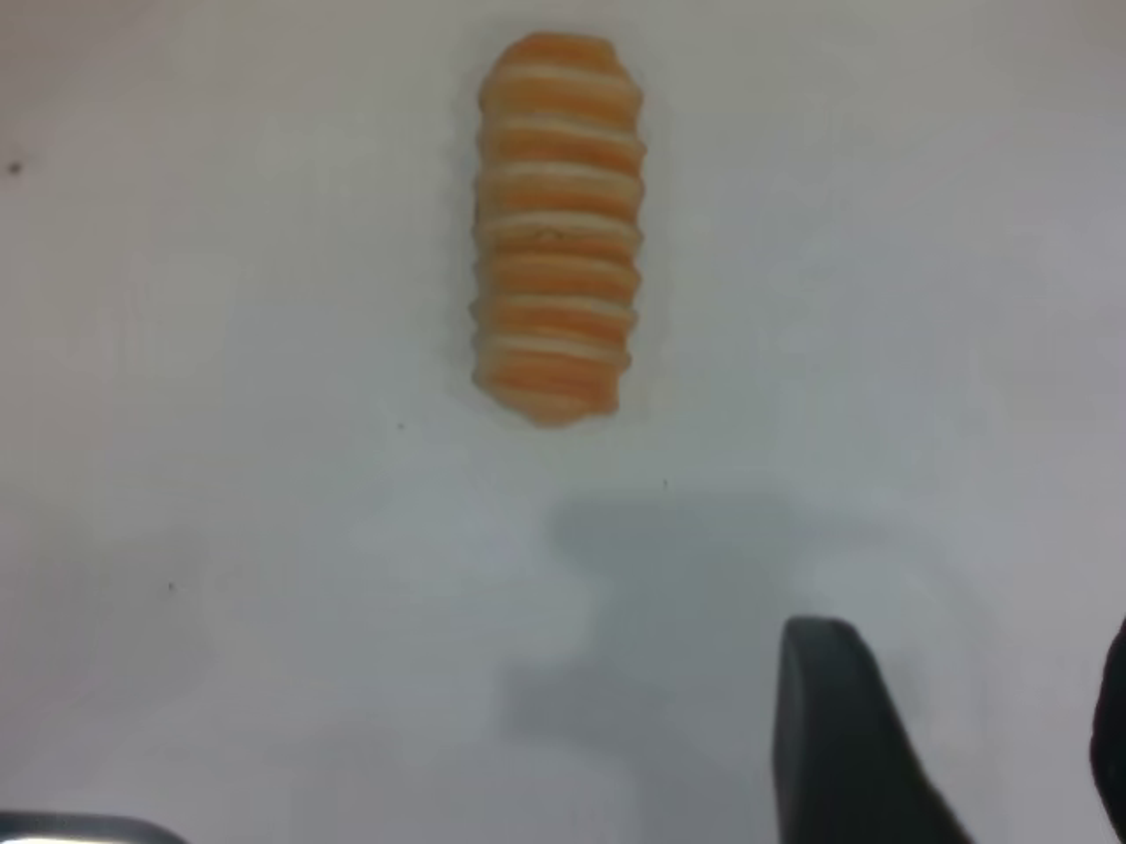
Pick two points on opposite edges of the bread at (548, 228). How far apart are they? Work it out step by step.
Real span ≈ 6.2 cm
Edge pixels: (473, 225), (641, 232)
Span in pixels = sqrt((641 - 473)^2 + (232 - 225)^2) = 168 px
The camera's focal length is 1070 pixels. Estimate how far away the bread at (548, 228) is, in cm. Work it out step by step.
Distance = focal length * real span / span in pixels = 1070 * 6.2 / 168 = 39.5 cm
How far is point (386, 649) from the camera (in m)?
0.407
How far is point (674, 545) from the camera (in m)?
0.418
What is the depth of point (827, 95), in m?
0.439
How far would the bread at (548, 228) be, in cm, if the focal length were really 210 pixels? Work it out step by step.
Distance = focal length * real span / span in pixels = 210 * 6.2 / 168 = 7.8 cm
